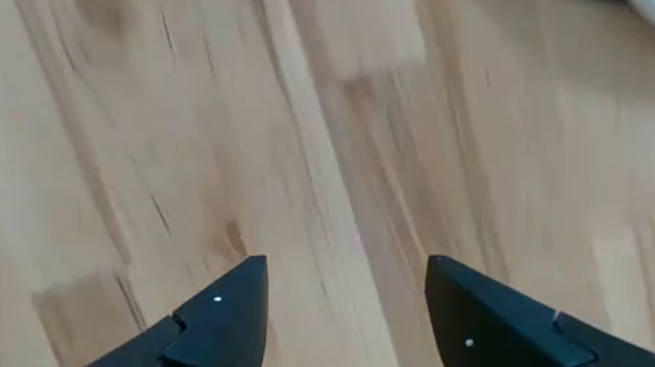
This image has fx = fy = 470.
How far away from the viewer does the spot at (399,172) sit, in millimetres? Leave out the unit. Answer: 179
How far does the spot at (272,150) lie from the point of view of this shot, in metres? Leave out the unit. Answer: 0.176
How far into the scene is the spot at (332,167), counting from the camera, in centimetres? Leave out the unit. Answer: 17.7
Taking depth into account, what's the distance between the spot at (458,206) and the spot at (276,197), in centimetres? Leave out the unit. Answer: 7.0
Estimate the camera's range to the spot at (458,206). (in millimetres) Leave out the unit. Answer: 181
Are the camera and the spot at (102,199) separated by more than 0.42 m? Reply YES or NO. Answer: NO
